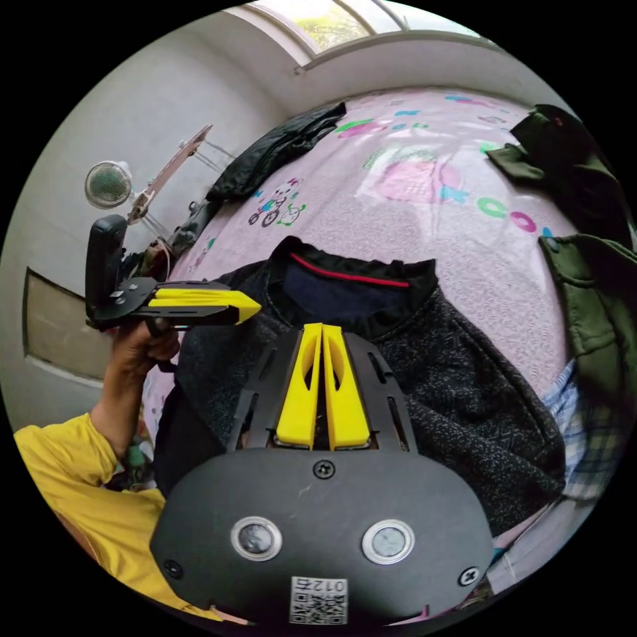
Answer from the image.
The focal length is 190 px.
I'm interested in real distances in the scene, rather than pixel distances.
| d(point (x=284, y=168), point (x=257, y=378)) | 61 cm. |
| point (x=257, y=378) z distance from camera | 8 cm. |
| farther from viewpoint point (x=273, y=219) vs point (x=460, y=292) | Point (x=273, y=219). |
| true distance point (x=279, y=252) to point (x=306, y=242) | 5 cm. |
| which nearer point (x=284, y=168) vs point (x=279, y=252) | Point (x=279, y=252). |
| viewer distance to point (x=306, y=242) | 26 cm. |
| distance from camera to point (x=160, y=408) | 37 cm. |
